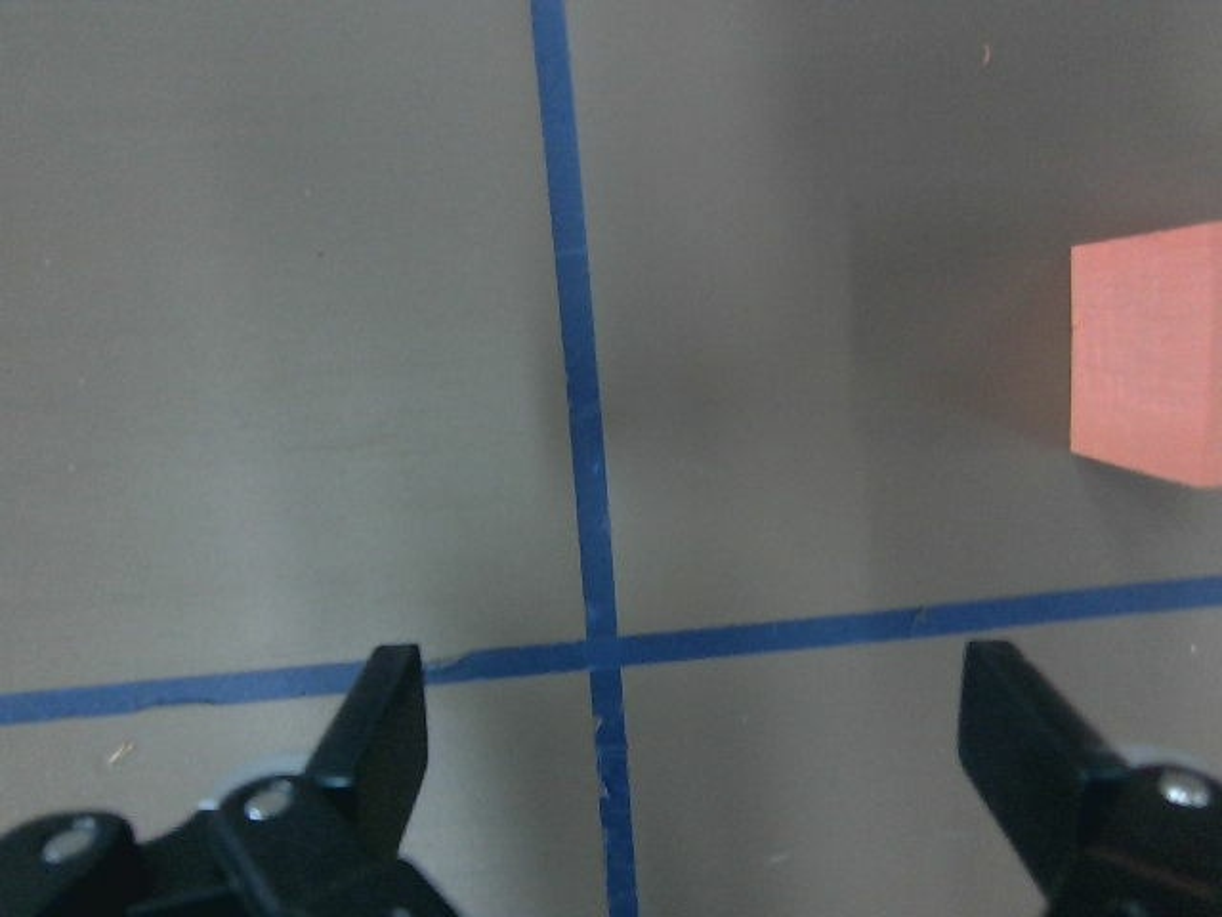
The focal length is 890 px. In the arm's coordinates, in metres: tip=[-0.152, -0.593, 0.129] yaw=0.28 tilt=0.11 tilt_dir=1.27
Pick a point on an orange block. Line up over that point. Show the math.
Orange block: at (1148, 291)
Spot straight below the gripper: (650, 537)
Gap right in the picture ≈ 0.129 m
Gap up in the picture ≈ 0.070 m
Picture right, in the arm's axes = (cos(yaw), sin(yaw)) = (cos(0.28), sin(0.28)) = (0.961, 0.276)
Picture up, in the arm's axes = (-sin(yaw), cos(yaw)) = (-0.276, 0.961)
Move = gap right · picture right + gap up · picture up = 0.129 · (0.961, 0.276) + 0.070 · (-0.276, 0.961) = (0.105, 0.103) m
Goal = tip + move = (-0.152, -0.593) + (0.105, 0.103) = (-0.047, -0.490) m
Distance to move = √(0.105² + 0.103²) = 0.147 m
Lined up before the move (within 0.02 m)? 0.147 ≥ 0.02, so no
